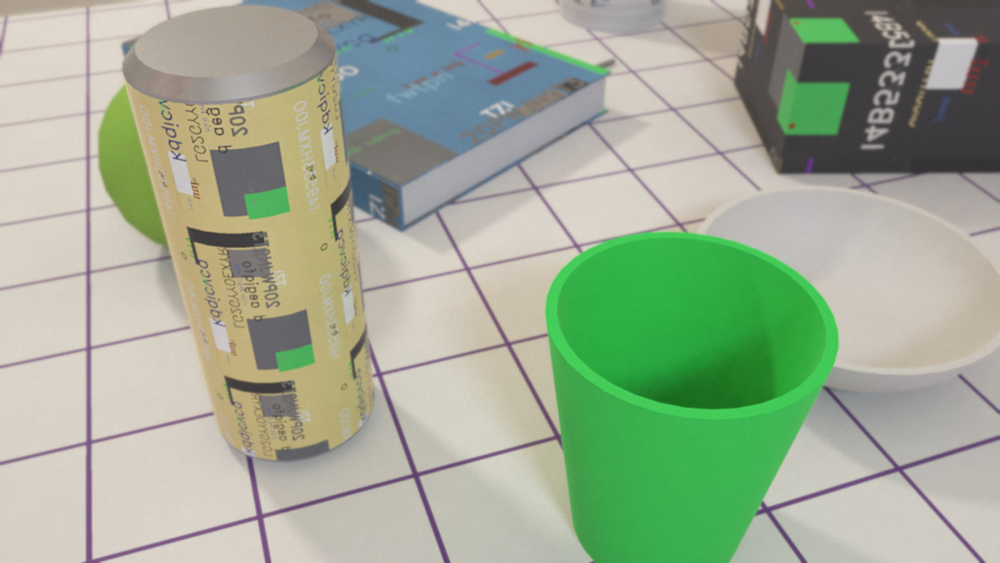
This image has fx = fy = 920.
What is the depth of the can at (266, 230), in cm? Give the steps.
True size ≈ 5.1 cm
Edge pixels: (171, 256), (352, 207)
Size in pixels = √((352 - 171)² + (256 - 207)²) = 188 px
Distance = focal length × true size / size in pixels = 920 × 5.1 / 188 = 25.0 cm
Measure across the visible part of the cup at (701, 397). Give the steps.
True size ≈ 6.2 cm
Edge pixels: (556, 397), (816, 397)
Size in pixels = 816 - 556 = 260 px
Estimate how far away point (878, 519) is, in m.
0.280
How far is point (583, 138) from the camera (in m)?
0.465
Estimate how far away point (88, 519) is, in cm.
27.9
